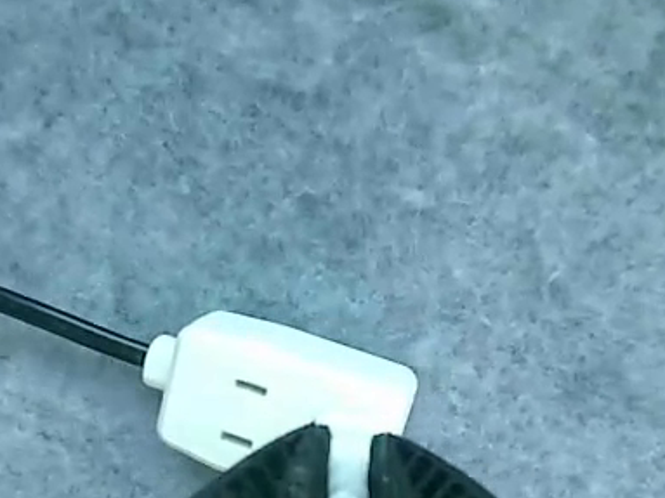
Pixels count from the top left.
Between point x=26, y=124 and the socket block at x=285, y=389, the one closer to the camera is the socket block at x=285, y=389.
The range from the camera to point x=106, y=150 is eighteen centimetres.
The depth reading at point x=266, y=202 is seventeen centimetres.
